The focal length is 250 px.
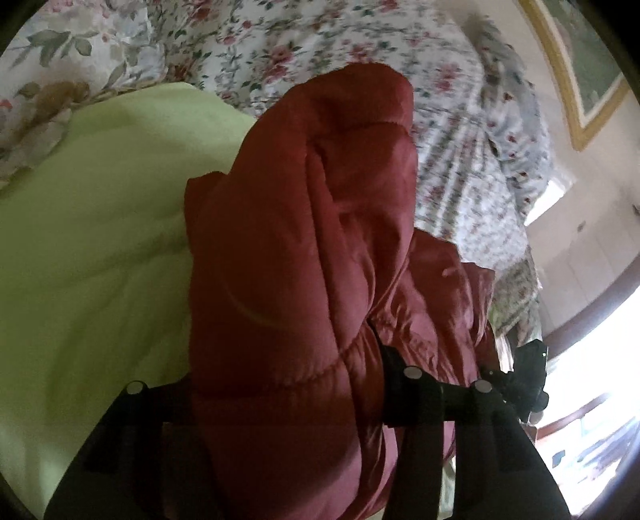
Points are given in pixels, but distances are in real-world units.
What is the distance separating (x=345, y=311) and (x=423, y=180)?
410mm

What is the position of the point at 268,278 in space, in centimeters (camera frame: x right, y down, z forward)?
(-1.2, 0.5, 7.3)

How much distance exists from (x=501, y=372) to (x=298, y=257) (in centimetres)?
37.8

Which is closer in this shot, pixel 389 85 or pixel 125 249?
pixel 389 85

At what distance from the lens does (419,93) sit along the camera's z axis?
26.8 centimetres

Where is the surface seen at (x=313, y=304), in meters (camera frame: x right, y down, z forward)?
(0.001, 0.013, 0.075)

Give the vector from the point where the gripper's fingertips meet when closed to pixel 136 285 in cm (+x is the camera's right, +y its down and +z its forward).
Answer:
(-12.8, -1.7, 2.1)

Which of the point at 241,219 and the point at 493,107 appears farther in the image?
the point at 493,107

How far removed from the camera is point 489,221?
538 mm

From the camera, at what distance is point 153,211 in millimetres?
179

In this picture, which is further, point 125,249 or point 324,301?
point 125,249

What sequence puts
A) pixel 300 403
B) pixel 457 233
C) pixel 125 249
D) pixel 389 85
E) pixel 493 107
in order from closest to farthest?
pixel 300 403
pixel 389 85
pixel 125 249
pixel 493 107
pixel 457 233

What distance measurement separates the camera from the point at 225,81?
0.25 metres

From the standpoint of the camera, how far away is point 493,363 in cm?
27.6

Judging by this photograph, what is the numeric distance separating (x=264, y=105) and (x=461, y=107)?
0.30 meters

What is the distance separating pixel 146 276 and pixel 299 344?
151 mm

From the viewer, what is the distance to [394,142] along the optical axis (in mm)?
94

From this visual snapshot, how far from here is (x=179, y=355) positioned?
154 mm

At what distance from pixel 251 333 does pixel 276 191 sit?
0.155ft

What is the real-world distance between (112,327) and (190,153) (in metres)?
0.19

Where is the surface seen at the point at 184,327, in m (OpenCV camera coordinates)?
(-0.094, 0.050, 0.166)

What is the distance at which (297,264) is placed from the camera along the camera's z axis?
75 millimetres

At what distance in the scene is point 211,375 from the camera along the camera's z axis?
69 millimetres

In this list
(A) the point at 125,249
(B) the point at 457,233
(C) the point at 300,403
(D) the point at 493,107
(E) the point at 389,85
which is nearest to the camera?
(C) the point at 300,403

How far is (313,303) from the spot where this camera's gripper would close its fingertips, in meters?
0.06

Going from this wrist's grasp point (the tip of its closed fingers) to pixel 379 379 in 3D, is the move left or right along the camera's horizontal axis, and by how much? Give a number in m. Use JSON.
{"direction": "right", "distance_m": 0.026}

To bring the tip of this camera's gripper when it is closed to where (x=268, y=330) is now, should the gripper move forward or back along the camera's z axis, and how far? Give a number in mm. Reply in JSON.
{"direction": "back", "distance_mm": 60}
